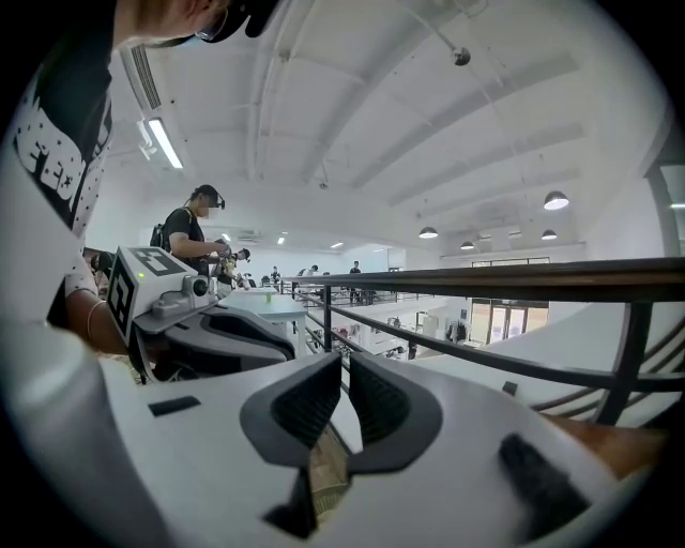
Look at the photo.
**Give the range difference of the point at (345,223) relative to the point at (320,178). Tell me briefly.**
About 0.95 m further away.

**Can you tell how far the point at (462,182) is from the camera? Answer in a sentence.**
The depth is 3.40 m.

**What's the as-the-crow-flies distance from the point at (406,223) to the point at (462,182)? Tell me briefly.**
Close to 2.39 m.

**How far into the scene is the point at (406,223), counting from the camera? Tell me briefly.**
5.53 m or so.

